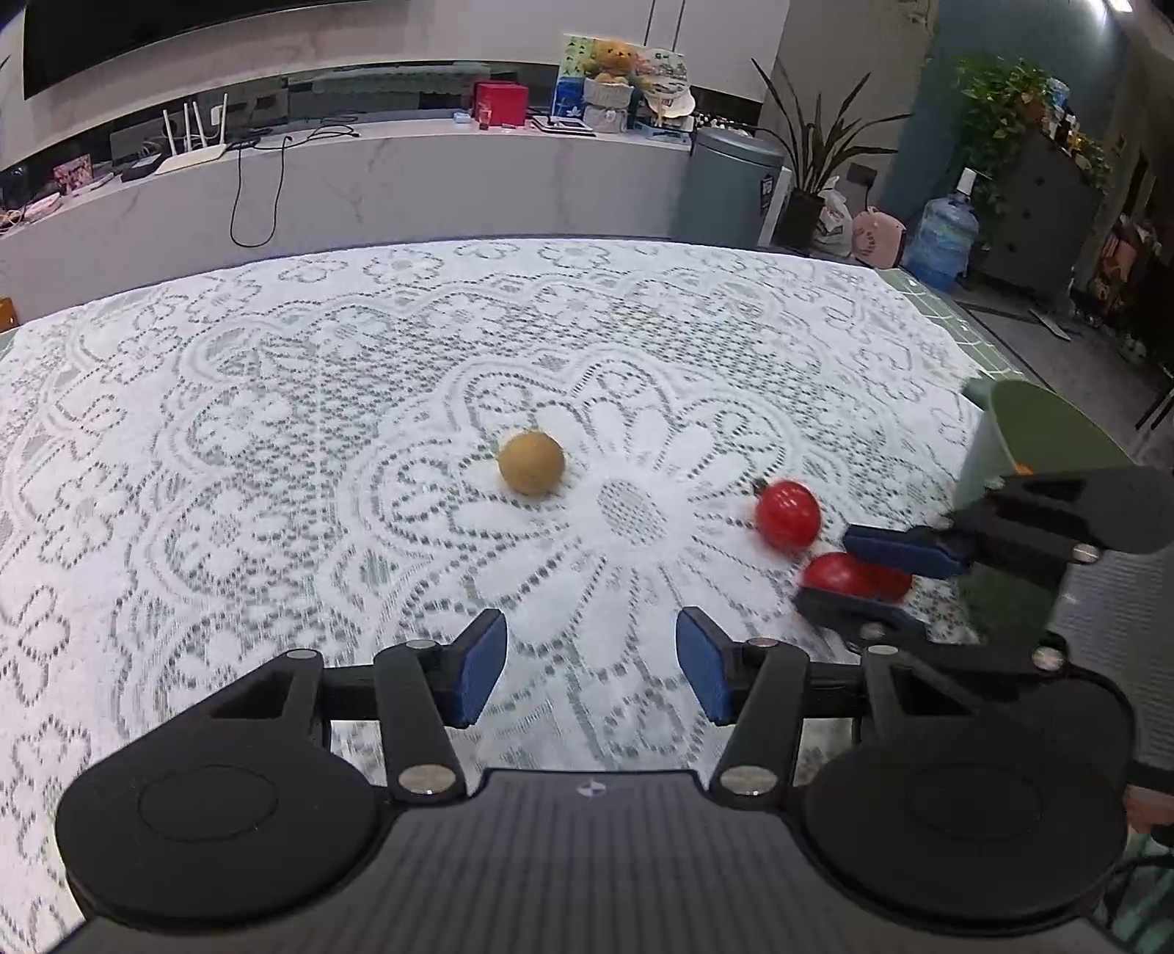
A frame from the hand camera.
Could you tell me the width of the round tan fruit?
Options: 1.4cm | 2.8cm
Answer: 2.8cm
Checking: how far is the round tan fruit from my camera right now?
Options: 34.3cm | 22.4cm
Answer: 22.4cm
